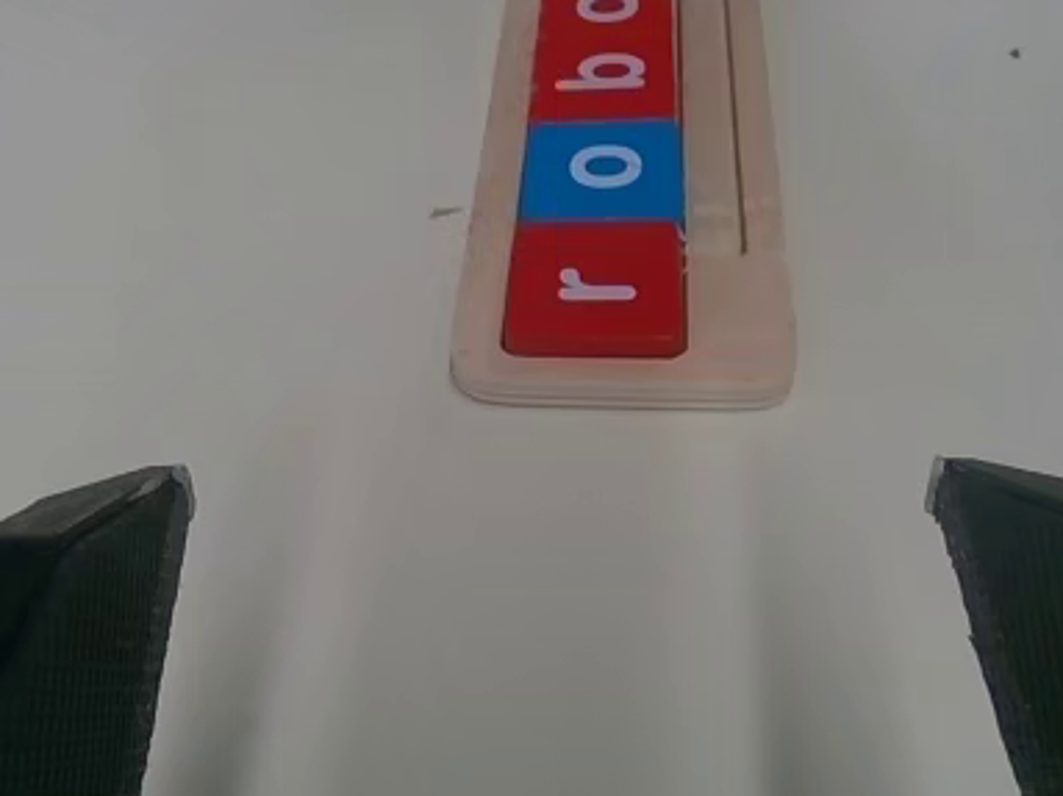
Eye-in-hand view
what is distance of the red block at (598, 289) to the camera Roughly 0.192 meters.
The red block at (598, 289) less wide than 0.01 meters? no
